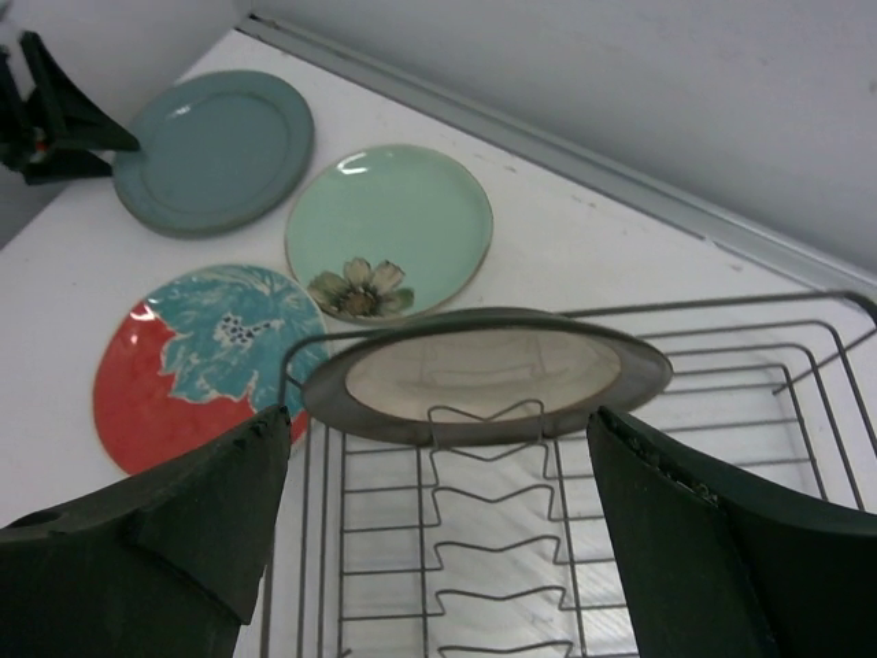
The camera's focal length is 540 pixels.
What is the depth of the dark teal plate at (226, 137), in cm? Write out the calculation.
Physical span ≈ 21.9 cm
Edges: (115, 186), (311, 120)
Apparent span = √((311 − 115)² + (186 − 120)²) = 207 px
Distance = focal length × physical span ÷ apparent span = 540 × 21.9 ÷ 207 = 57.1 cm
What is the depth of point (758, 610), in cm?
6.9
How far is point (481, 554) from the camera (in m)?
0.41
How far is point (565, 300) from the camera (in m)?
0.49
